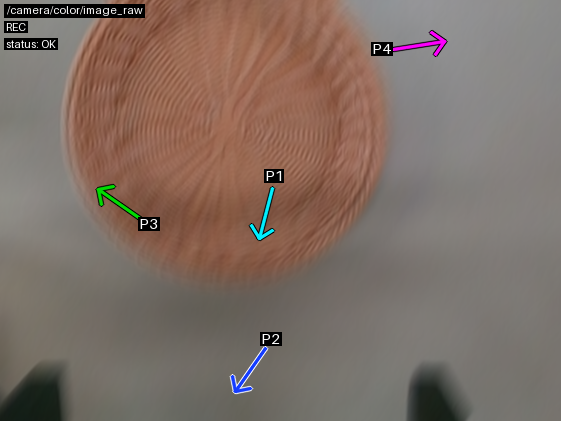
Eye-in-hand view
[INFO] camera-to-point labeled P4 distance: 55.8 centimetres
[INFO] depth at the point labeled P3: 55.8 centimetres
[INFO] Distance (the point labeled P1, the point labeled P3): 16.1 centimetres
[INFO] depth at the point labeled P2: 66.0 centimetres
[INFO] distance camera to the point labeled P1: 58.9 centimetres
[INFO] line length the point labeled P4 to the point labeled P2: 42.8 centimetres
